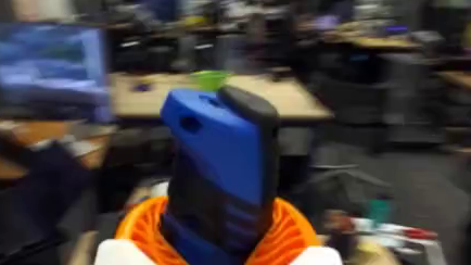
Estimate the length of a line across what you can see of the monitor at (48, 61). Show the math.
Actual size ~ 31.4 cm
Opposite edges: (48, 24), (48, 108)
Apparent size = 108 - 24 = 84 px
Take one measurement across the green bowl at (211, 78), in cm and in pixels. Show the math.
Actual size ~ 19.4 cm
Opposite edges: (195, 80), (225, 80)
Apparent size = 225 - 195 = 30 px
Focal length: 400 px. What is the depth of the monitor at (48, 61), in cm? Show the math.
Distance = focal length * actual size / apparent size = 400 * 31.4 / 84 = 149.5 cm
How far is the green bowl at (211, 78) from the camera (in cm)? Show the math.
Distance = focal length * actual size / apparent size = 400 * 19.4 / 30 = 258.7 cm
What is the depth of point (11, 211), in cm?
105.2
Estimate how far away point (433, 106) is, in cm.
418.4
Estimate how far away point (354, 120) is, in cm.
303.9
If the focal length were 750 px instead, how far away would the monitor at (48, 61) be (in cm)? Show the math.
Distance = focal length * actual size / apparent size = 750 * 31.4 / 84 = 280.4 cm
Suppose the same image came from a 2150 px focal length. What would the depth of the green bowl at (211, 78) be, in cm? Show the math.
Distance = focal length * actual size / apparent size = 2150 * 19.4 / 30 = 1390.3 cm
